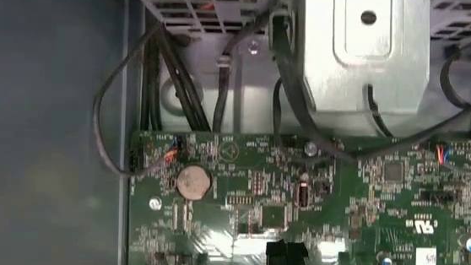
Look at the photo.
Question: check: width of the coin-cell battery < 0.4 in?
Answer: no

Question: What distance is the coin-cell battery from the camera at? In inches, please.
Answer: Estimated at 7.9 in.

